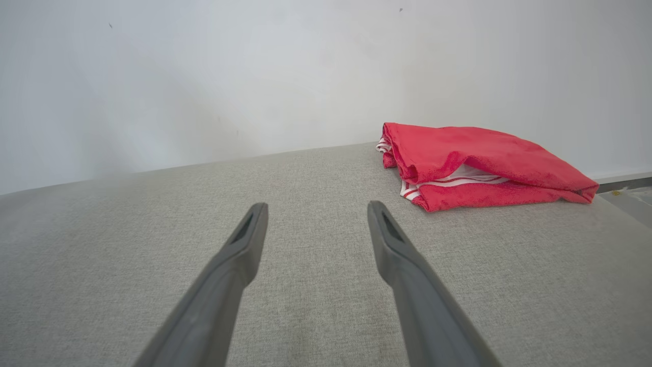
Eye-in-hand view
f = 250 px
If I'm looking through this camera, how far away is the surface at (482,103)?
57.5 centimetres

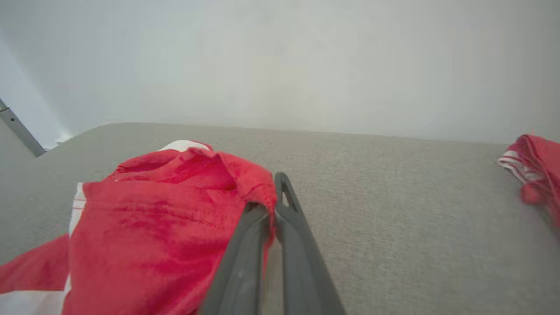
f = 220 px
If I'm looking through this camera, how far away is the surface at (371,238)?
18.5 centimetres

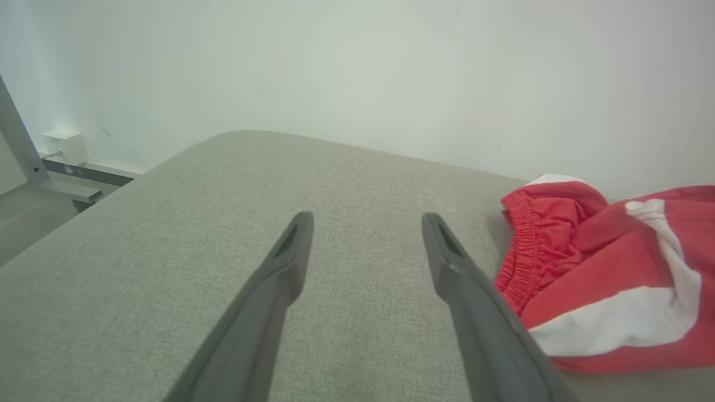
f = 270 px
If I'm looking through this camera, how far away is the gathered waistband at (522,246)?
24.8 centimetres

